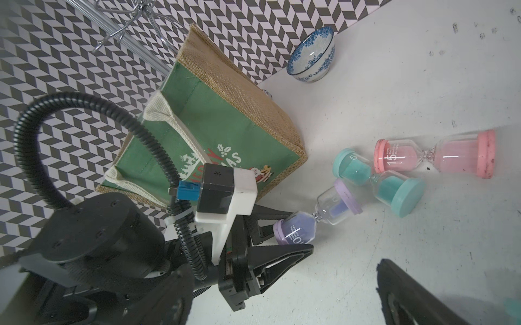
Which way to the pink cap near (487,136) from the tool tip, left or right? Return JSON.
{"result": "right"}
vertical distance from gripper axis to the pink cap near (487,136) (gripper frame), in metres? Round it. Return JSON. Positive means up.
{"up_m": 0.04}
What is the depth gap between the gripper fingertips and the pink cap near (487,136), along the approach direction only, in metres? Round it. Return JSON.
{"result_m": 0.10}
